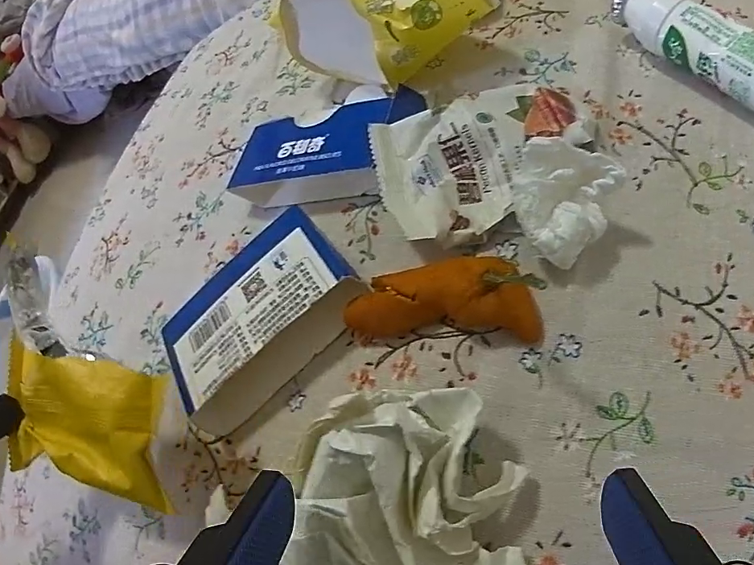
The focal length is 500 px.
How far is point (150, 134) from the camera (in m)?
0.357
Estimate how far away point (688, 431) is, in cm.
15.1
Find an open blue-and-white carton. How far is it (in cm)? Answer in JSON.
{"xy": [261, 321], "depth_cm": 18.6}
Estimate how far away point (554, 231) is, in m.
0.168
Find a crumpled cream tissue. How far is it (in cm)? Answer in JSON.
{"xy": [414, 522], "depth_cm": 13.6}
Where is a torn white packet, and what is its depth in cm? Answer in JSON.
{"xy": [446, 176], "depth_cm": 20.4}
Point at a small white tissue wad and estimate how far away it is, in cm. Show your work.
Location: (566, 200)
Opposite edges: (510, 182), (606, 221)
Size in pixels = sqrt((606 - 510)^2 + (221 - 182)^2) = 104 px
True size: about 3.7 cm
Depth = focal length * true size / size in pixels = 500 * 3.7 / 104 = 17.8 cm
